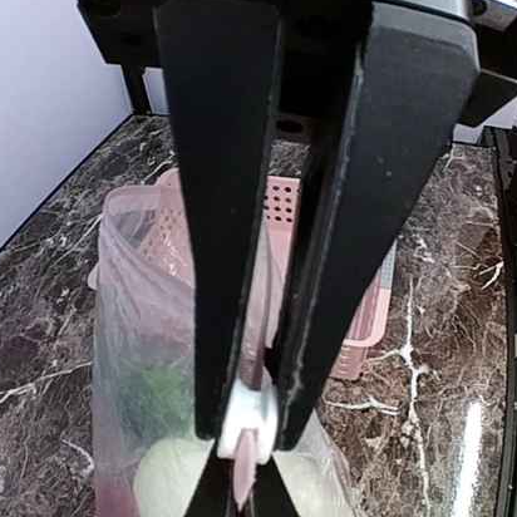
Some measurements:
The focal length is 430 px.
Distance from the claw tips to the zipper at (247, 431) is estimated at 2.7 cm.
